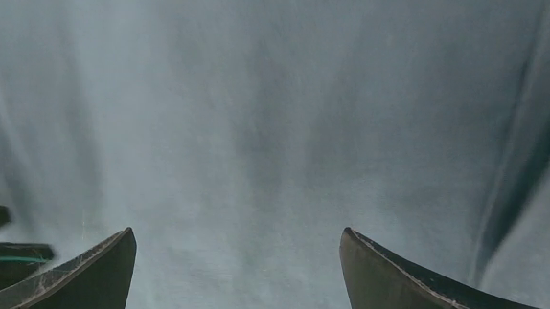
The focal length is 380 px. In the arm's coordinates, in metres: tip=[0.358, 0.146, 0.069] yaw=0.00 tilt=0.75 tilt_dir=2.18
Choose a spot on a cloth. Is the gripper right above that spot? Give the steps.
Cloth: pixel (238, 110)
Where the gripper would land: (288, 202)
Gap right in the image ≈ -0.028 m
Gap up in the image ≈ 0.047 m
Image right, in the arm's axes = (cos(yaw), sin(yaw)) = (cos(0.00), sin(0.00)) = (1.000, 0.000)
Image up, in the arm's axes = (-sin(yaw), cos(yaw)) = (0.000, 1.000)
Move = gap right × image right + gap up × image up = -0.028 × (1.000, 0.000) + 0.047 × (0.000, 1.000) = (-0.028, 0.047) m
Goal = tip + move = (0.358, 0.146) + (-0.028, 0.047) = (0.330, 0.193) m
Length of the move = √((-0.028)² + 0.047²) = 0.055 m
Lined up (within 0.02 m)? 0.055 ≥ 0.02, so no
